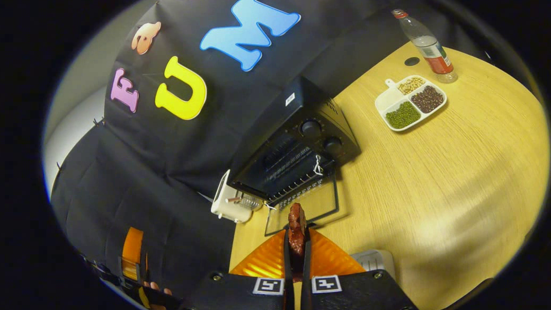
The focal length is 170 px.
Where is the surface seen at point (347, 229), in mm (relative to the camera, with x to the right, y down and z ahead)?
(132, 158, 269)

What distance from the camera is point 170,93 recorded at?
26.20 inches

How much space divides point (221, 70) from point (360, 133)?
0.600 meters

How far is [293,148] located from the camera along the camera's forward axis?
0.531 meters

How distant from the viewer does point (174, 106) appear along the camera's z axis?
0.711 metres

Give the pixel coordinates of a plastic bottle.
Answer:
(425, 45)

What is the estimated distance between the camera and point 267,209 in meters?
0.606

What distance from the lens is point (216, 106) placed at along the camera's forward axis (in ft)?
2.360

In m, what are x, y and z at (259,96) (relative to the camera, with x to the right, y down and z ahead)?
(-0.072, -0.278, 0.672)

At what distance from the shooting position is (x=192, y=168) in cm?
101.6

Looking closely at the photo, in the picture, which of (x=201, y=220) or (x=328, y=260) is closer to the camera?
(x=328, y=260)

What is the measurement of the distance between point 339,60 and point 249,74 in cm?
35.1

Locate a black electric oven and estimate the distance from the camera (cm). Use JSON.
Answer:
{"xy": [298, 151], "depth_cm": 50.9}

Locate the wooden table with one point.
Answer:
(446, 178)

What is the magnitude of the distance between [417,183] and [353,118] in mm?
288

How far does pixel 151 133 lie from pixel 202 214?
79.8 centimetres

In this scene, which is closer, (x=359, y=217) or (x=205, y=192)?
(x=359, y=217)

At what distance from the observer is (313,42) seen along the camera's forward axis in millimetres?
467

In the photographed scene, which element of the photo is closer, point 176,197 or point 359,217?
point 359,217

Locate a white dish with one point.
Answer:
(375, 260)

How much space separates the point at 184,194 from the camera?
1187mm
